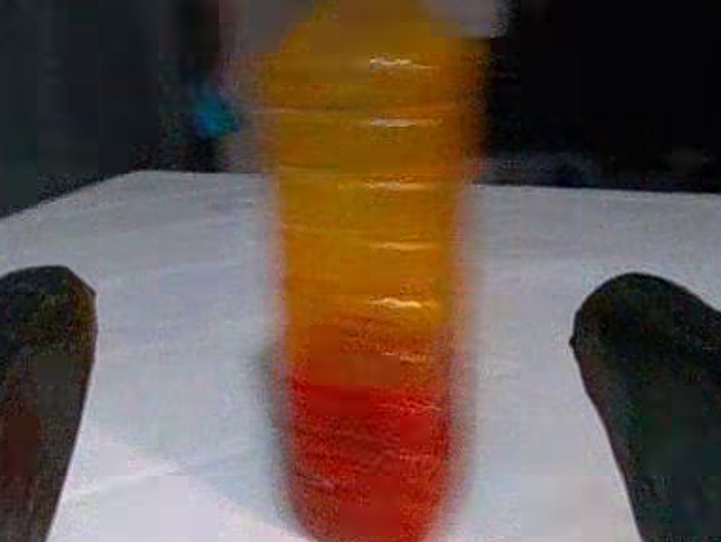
Q: Do you think the juice bottle at pixel (367, 218) or the point at (491, 522) is closer to the camera?
Options: the juice bottle at pixel (367, 218) | the point at (491, 522)
A: the juice bottle at pixel (367, 218)
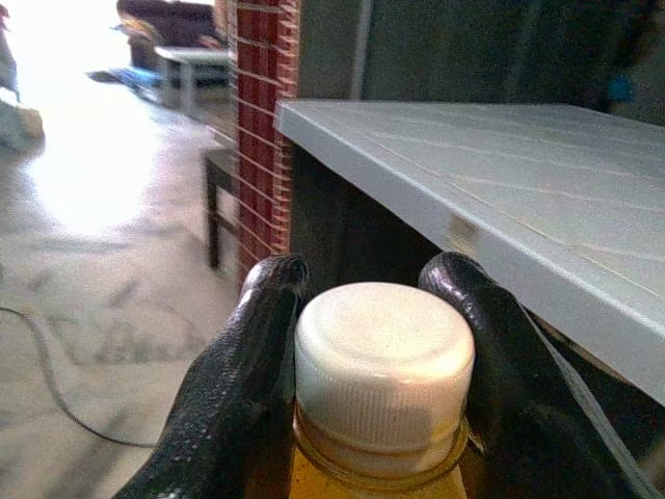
Q: Do you think the point at (392, 72) or the white screw cap at pixel (382, 368) is closer to the camera?
Options: the point at (392, 72) | the white screw cap at pixel (382, 368)
A: the white screw cap at pixel (382, 368)
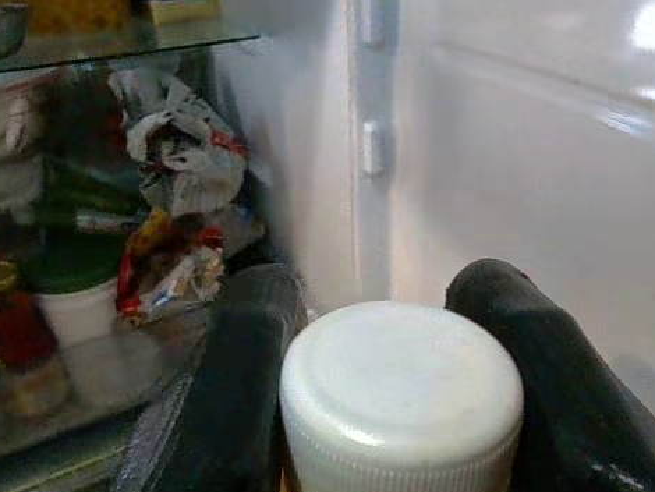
Q: Do you think the point at (94, 39) or the white cap at pixel (400, 417) is closer to the camera?
Options: the point at (94, 39) | the white cap at pixel (400, 417)
A: the white cap at pixel (400, 417)
